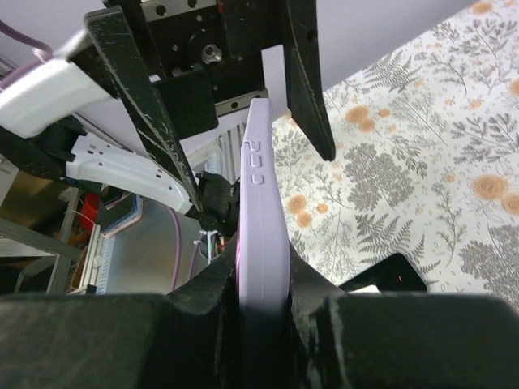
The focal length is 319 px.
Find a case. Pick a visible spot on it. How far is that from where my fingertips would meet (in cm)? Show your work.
Where the fingertips would meet: pixel (258, 239), depth ≈ 14.9 cm
Case: pixel (261, 211), depth ≈ 9.0 cm
Ahead = object depth - fingertip depth = 9.0 - 14.9 = -5.9 cm
Right of the fingertips ≈ 0.1 cm
Down from the fingertips ≈ -1.5 cm
Straight-line distance = √(ahead² + right² + down²) = √((-5.9)² + 0.1² + (-1.5)²) = 6.1 cm
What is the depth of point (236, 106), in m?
0.258
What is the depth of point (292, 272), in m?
0.093
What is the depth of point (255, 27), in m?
0.214
